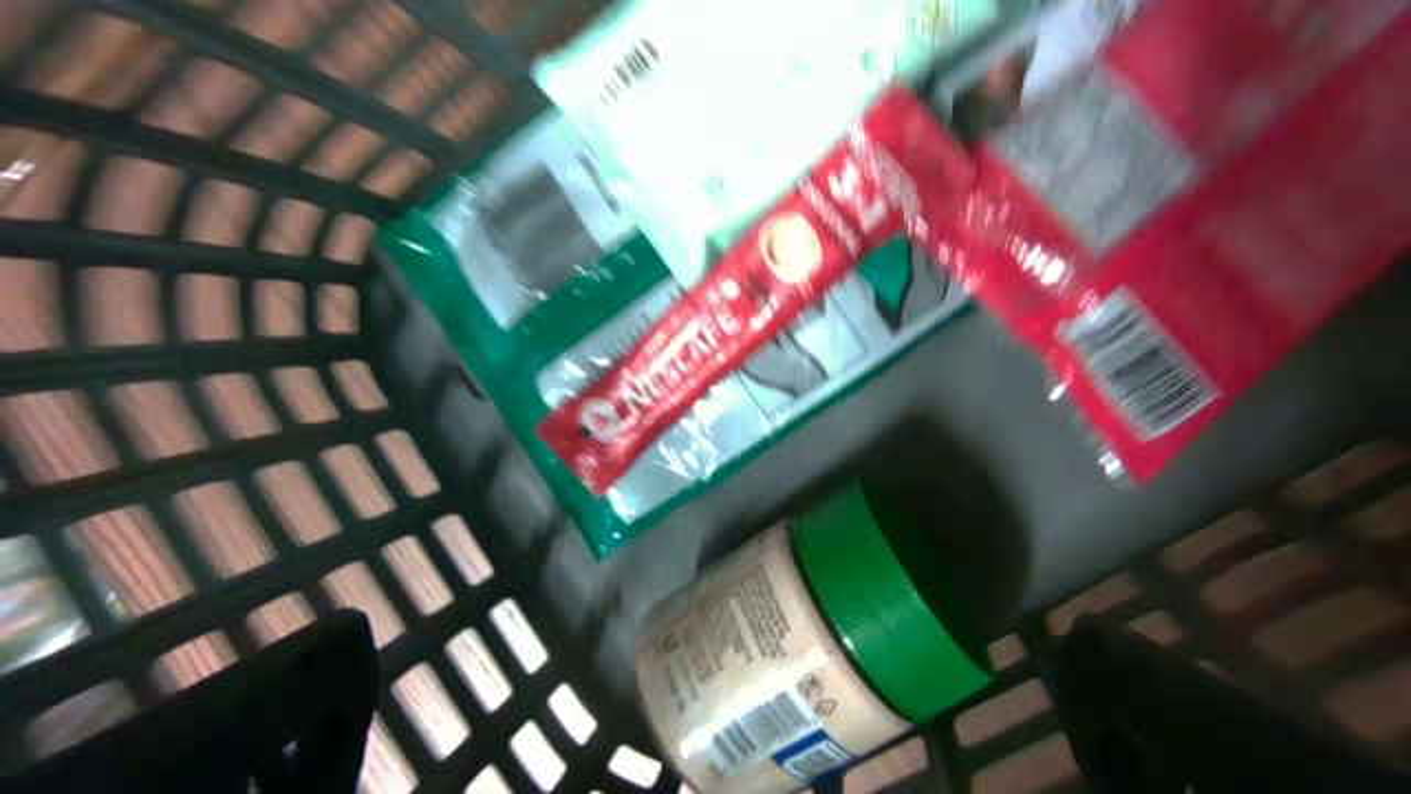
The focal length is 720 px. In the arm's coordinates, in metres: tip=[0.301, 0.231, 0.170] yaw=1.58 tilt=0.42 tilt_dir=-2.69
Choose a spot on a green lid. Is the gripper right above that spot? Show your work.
Green lid: pixel (854, 543)
Where the gripper would land: (791, 467)
Offset right in the image ≈ 0.021 m
Offset up in the image ≈ -0.010 m
Image right, in the arm's axes = (cos(yaw), sin(yaw)) = (cos(1.58), sin(1.58)) = (-0.009, 1.000)
Image up, in the arm's axes = (-sin(yaw), cos(yaw)) = (-1.000, -0.009)
Move = offset right × image right + offset up × image up = 0.021 × (-0.009, 1.000) + (-0.010) × (-1.000, -0.009) = (0.010, 0.021) m
Target = tip + move = (0.301, 0.231) + (0.010, 0.021) = (0.311, 0.252) m
Distance to move = √(0.010² + 0.021²) = 0.023 m
Lined up (within 0.02 m)? 0.023 ≥ 0.02, so no
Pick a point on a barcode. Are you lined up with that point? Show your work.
Barcode: pixel (1143, 371)
Where the gripper would land: (791, 467)
Offset right in the image ≈ 0.097 m
Offset up in the image ≈ 0.034 m
Image right, in the arm's axes = (cos(yaw), sin(yaw)) = (cos(1.58), sin(1.58)) = (-0.009, 1.000)
Image up, in the arm's axes = (-sin(yaw), cos(yaw)) = (-1.000, -0.009)
Move = offset right × image right + offset up × image up = 0.097 × (-0.009, 1.000) + 0.034 × (-1.000, -0.009) = (-0.035, 0.097) m
Target = tip + move = (0.301, 0.231) + (-0.035, 0.097) = (0.266, 0.328) m
Distance to move = √((-0.035)² + 0.097²) = 0.103 m
Lined up (within 0.02 m)? 0.103 ≥ 0.02, so no
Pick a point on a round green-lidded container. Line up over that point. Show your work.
Round green-lidded container: pixel (801, 653)
Where the gripper would land: (791, 467)
Offset right in the image ≈ 0.008 m
Offset up in the image ≈ -0.037 m
Image right, in the arm's axes = (cos(yaw), sin(yaw)) = (cos(1.58), sin(1.58)) = (-0.009, 1.000)
Image up, in the arm's axes = (-sin(yaw), cos(yaw)) = (-1.000, -0.009)
Move = offset right × image right + offset up × image up = 0.008 × (-0.009, 1.000) + (-0.037) × (-1.000, -0.009) = (0.037, 0.008) m
Target = tip + move = (0.301, 0.231) + (0.037, 0.008) = (0.338, 0.239) m
Distance to move = √(0.037² + 0.008²) = 0.038 m
Lined up already (within 0.02 m)? 0.038 ≥ 0.02, so no
